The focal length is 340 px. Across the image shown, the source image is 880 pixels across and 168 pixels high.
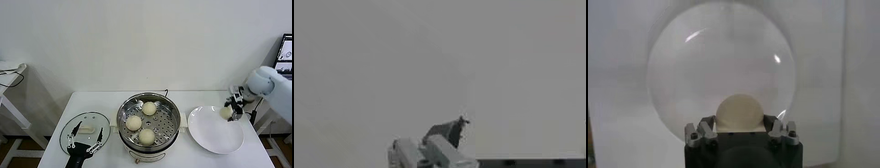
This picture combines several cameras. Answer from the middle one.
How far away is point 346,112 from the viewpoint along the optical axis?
700 millimetres

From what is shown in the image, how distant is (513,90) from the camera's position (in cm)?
66.5

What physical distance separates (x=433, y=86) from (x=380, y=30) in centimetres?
14.2

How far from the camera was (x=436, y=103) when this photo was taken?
683 mm

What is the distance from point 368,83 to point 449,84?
0.151 m

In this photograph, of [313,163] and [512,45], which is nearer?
[512,45]

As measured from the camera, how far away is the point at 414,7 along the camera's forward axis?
2.130 feet

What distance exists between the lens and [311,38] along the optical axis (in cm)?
67.6

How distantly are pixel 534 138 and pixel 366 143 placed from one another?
0.325 m

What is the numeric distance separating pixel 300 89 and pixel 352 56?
4.40 inches

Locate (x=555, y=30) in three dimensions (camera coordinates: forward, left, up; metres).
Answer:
(0.633, -0.222, 0.102)

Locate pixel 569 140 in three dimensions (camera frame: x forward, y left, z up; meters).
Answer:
(0.675, -0.262, -0.116)

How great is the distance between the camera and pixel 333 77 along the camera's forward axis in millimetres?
688

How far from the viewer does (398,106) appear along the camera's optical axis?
690 millimetres

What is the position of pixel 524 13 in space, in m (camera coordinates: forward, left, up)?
(0.632, -0.161, 0.135)

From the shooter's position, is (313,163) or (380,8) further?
(313,163)

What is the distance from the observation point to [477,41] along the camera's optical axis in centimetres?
65.1

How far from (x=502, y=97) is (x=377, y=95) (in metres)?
0.237

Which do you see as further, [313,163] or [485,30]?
[313,163]

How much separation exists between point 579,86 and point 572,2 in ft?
0.546

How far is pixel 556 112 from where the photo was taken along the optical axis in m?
0.666
